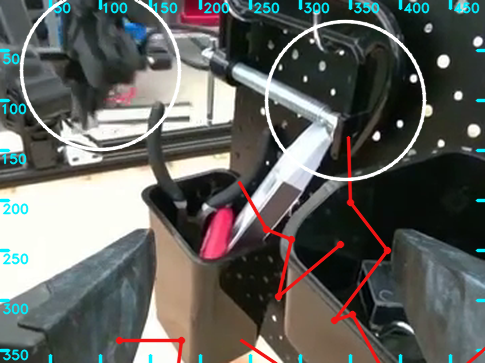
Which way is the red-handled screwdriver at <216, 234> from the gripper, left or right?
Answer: Left
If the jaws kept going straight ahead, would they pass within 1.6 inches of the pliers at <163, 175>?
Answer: No
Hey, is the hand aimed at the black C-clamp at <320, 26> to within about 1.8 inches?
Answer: No
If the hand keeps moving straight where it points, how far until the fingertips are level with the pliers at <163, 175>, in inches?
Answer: About 8.3 inches
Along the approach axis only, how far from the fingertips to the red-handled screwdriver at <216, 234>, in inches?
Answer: About 7.4 inches
